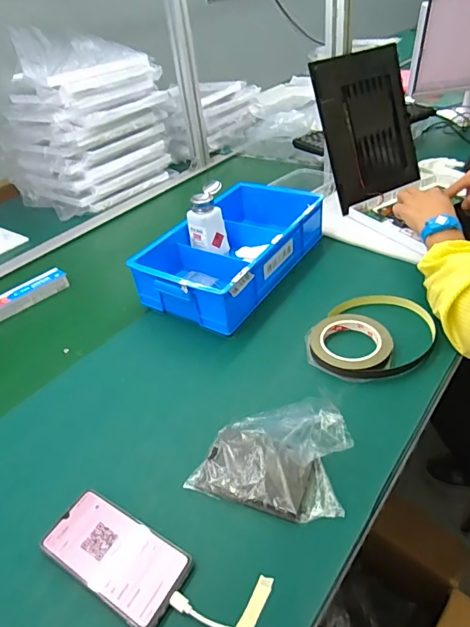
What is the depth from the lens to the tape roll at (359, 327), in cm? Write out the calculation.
Edges: (308, 345), (393, 345)
True span parallel to the image plane ≈ 12.1 cm
Span in pixels = 393 − 308 = 85 px
Focal length ≈ 430 px
Depth = focal length × true span ÷ span in pixels = 430 × 12.1 ÷ 85 = 61.2 cm
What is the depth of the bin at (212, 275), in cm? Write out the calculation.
Edges: (155, 310), (319, 195)
True span parallel to the image plane ≈ 36.9 cm
Span in pixels = √((319 − 155)² + (310 − 195)²) = 200 px
Depth = focal length × true span ÷ span in pixels = 430 × 36.9 ÷ 200 = 79.3 cm
